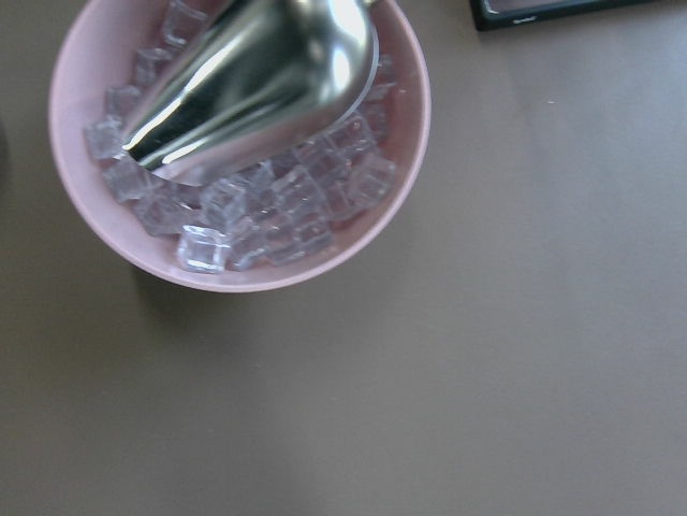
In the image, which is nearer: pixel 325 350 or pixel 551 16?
pixel 325 350

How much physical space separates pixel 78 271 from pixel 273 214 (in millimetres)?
143

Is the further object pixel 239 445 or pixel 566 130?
pixel 566 130

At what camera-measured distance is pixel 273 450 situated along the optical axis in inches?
13.32

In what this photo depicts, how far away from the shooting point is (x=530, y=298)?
0.353m

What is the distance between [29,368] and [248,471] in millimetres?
165

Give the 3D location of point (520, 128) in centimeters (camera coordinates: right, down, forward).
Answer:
(12.8, -9.3, 36.2)

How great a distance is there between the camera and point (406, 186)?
11.66 inches

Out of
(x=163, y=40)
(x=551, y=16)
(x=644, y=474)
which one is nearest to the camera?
(x=163, y=40)

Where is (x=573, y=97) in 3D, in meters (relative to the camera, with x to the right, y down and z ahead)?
(0.169, -0.117, 0.366)

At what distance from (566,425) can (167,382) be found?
27.8 cm

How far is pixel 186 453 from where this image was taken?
0.337 m

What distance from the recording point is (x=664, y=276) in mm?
358

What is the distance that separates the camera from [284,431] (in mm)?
340

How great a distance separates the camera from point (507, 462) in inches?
13.52

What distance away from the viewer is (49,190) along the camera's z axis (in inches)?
13.65

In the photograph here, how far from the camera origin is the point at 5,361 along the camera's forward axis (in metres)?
0.336

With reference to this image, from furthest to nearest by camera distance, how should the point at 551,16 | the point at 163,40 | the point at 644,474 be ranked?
the point at 551,16 > the point at 644,474 > the point at 163,40

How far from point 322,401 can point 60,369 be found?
18.0cm

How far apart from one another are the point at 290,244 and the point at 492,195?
150mm

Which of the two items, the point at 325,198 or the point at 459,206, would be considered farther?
the point at 459,206

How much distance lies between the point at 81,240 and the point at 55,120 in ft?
0.312

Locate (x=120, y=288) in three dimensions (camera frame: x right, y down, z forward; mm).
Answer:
(-155, 22, 343)
